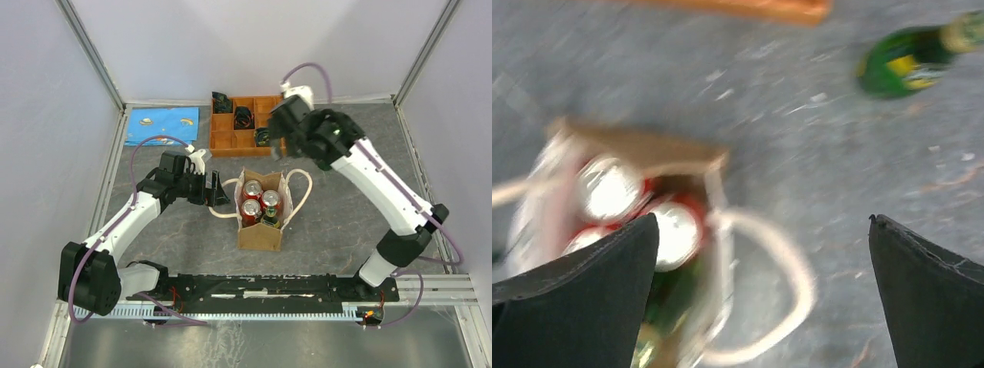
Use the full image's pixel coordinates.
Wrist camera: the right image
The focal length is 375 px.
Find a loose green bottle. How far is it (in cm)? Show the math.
Location: (911, 55)
Opposite edges: (916, 27), (937, 80)
Span in the image = √((937 − 916)² + (80 − 27)²) = 57 px
Physical span ≈ 5.1 cm
Distance = focal length × physical span / span in the image = 375 × 5.1 / 57 = 33.6 cm
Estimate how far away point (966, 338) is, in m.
0.08
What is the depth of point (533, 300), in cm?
7.0
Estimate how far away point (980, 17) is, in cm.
26.5
